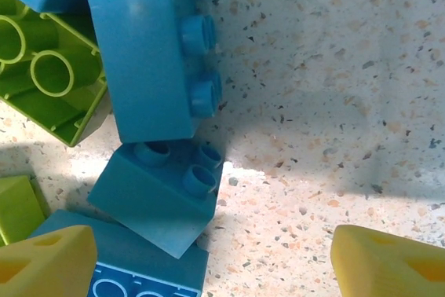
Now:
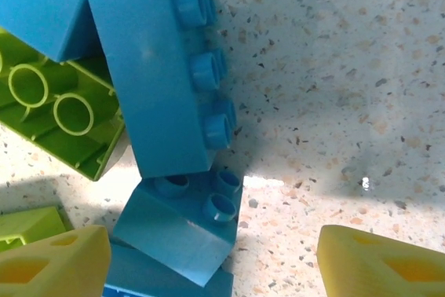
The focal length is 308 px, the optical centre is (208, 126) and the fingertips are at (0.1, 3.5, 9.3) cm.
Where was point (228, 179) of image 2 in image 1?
[210, 154]
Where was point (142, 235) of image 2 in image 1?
[117, 204]
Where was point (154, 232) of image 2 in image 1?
[130, 201]
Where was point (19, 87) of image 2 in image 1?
out of view
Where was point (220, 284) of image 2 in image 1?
[194, 260]
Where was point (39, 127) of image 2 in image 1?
[14, 86]
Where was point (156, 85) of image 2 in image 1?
[143, 43]
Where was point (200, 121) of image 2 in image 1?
[186, 86]
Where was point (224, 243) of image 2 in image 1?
[202, 215]
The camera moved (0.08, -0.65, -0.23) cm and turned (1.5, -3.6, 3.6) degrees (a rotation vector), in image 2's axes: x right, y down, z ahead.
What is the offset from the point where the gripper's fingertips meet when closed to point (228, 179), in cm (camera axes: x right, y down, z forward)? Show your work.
Match in image 1: (210, 154)
Lens distortion: small
With the camera's turn undone = (210, 154) rotated by (-1.5, 3.6, -3.6) degrees = (231, 161)
Shift in y = 161 - 179 = -18 px
Pixels from centre = 161 - 126 = 35 px
Depth = (focal length * move down - pixels from centre * move ahead) / shift = (308 * (-0.65) - 35 * (-0.23)) / (-18) = (-200.2 - (-8.05)) / (-18) = -192.15 / (-18) = 10.7 cm
Right of the camera = (x - centre x) * depth / focal length = (228 - 208) * 10.7 / 308 = 0.7 cm
Down from the camera = (y - centre y) * depth / focal length = (179 - 126) * 10.7 / 308 = 1.8 cm
Offset = (right, down, depth) - fingertips = (0.7, 1.8, 10.7) - (0.1, 3.5, 9.3) = (0.6, -1.7, 1.4) cm
Would the fingertips close on that exact spot? no
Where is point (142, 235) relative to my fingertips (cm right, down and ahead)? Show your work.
Match in image 1: (117, 204)
Lens distortion: small
With the camera's turn undone = (117, 204) rotated by (-1.5, 3.6, -3.6) degrees = (142, 216)
Shift in y = 216 - 235 = -19 px
Pixels from centre = 216 - 126 = 90 px
Depth = (focal length * move down - pixels from centre * move ahead) / shift = (308 * (-0.65) - 90 * (-0.23)) / (-19) = (-200.2 - (-20.7)) / (-19) = -179.5 / (-19) = 9.4 cm
Right of the camera = (x - centre x) * depth / focal length = (142 - 208) * 9.4 / 308 = -2.0 cm
Down from the camera = (y - centre y) * depth / focal length = (235 - 126) * 9.4 / 308 = 3.3 cm
Offset = (right, down, depth) - fingertips = (-2.0, 3.3, 9.4) - (0.1, 3.5, 9.3) = (-2.1, -0.2, 0.1) cm
Would the fingertips close on that exact spot? maybe
